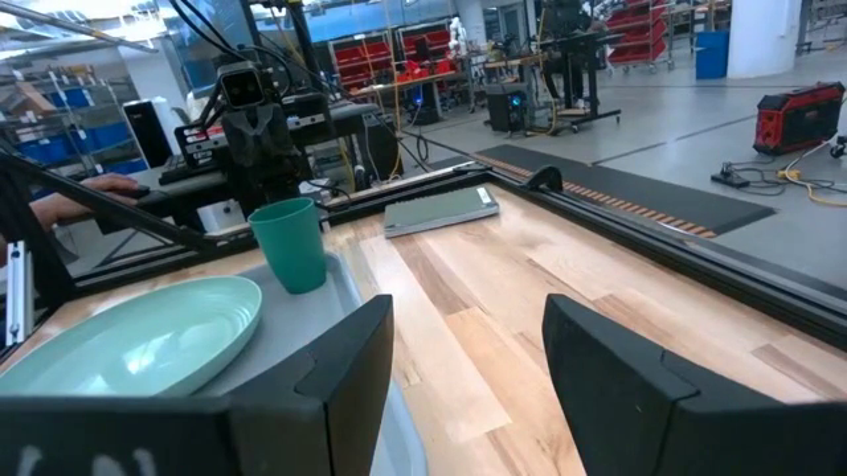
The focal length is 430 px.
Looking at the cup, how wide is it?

6.9 centimetres.

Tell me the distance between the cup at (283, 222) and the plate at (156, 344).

20.2 centimetres.

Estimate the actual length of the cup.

12.2 centimetres.

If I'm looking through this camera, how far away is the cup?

48.9 centimetres.

